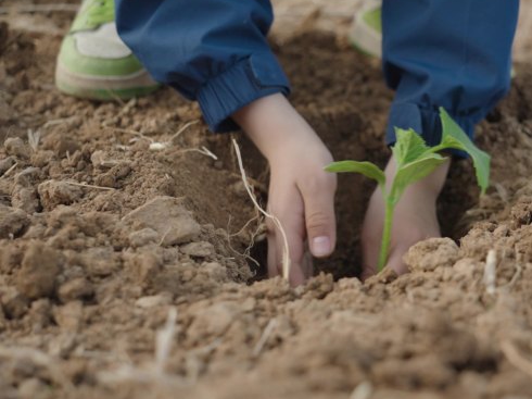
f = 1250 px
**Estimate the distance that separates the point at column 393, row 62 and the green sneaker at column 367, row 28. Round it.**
Approx. 18 cm.

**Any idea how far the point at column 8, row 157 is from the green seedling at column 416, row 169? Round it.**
Approx. 33 cm.

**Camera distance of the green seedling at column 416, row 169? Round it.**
Approx. 94 cm.

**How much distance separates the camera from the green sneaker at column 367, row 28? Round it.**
Approx. 122 cm.

